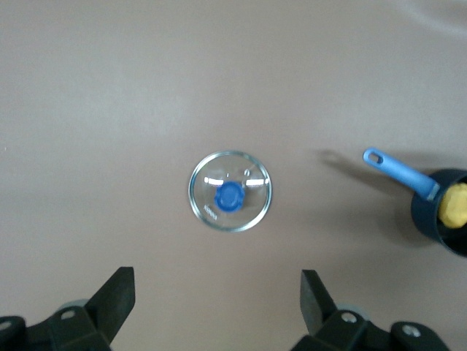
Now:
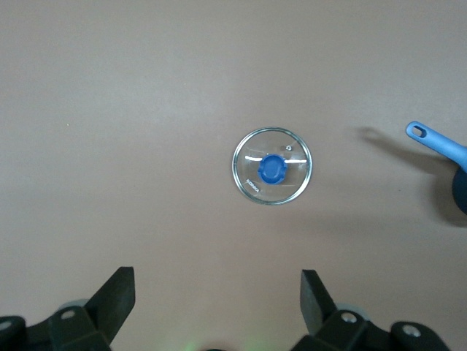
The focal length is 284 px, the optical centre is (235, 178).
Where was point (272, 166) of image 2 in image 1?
[229, 194]
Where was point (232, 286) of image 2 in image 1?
[192, 316]
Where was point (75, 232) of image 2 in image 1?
[16, 266]
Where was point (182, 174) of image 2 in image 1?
[135, 201]
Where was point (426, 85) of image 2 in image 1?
[383, 108]
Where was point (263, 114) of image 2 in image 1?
[220, 137]
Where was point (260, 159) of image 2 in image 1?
[218, 183]
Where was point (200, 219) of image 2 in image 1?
[156, 247]
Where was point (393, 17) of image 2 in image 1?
[349, 39]
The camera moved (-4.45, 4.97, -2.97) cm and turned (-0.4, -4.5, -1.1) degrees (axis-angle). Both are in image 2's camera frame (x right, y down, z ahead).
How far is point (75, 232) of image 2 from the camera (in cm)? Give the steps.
In image 1: (16, 266)
Lens distortion: small
Without the rotation = (16, 266) rotated by (0.4, 4.5, 1.1) degrees = (48, 255)
Parallax in x = 48 - 75 = -27 px
Pixels from centre = 48 - 235 = -187 px
Depth = (focal length * move right - pixels from centre * move ahead) / parallax = (284 * (-4.45) - (-187) * (-2.97)) / (-27) = (-1263.8 - 555.39) / (-27) = -1819.19 / (-27) = 67.4 cm
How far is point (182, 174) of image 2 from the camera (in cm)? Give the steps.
In image 1: (135, 201)
Lens distortion: small
Without the rotation = (135, 201) rotated by (0.4, 4.5, 1.1) degrees = (159, 197)
Parallax in x = 159 - 182 = -23 px
Pixels from centre = 159 - 235 = -76 px
Depth = (focal length * move right - pixels from centre * move ahead) / parallax = (284 * (-4.45) - (-76) * (-2.97)) / (-23) = (-1263.8 - 225.72) / (-23) = -1489.52 / (-23) = 64.8 cm
